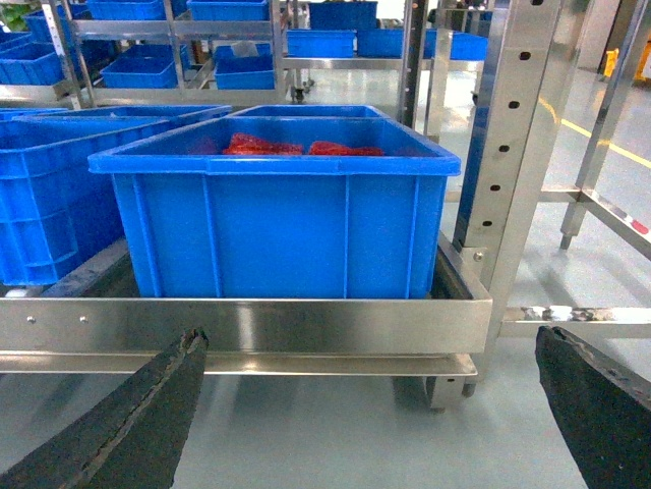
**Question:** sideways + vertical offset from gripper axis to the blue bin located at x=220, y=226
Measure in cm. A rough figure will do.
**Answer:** Left by 13cm and down by 12cm

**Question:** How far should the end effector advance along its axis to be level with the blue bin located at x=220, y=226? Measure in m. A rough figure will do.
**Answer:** 0.30m

